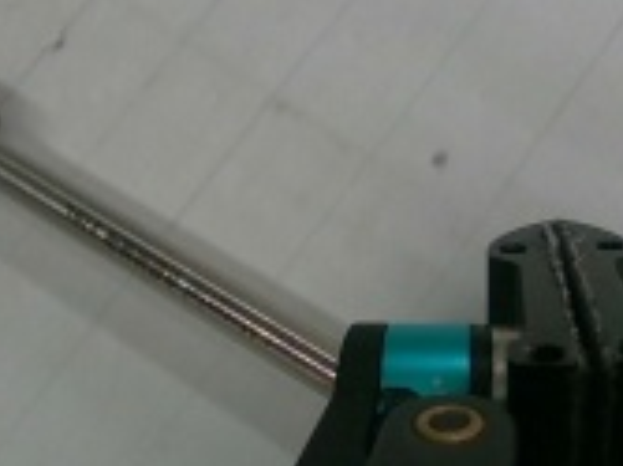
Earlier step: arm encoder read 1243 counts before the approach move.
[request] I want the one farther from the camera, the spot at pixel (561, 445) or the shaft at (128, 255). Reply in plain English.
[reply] The shaft at (128, 255) is the more distant one.
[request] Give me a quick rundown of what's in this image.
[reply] A shiny metal rod runs diagonally in from the left to a black gripper with a teal cylindrical part, over a pale surface with faint lines and a few dark specks.
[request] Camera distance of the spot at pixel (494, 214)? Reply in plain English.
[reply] 11.5cm from the camera.
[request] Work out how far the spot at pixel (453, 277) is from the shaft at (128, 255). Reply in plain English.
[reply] 4.9cm
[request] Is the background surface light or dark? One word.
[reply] Light
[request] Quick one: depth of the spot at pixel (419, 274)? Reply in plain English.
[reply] That's 11.5cm.
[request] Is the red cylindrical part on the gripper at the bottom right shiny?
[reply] That cylindrical part is teal, not red, and it does look shiny.
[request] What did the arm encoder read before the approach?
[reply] 1243 counts
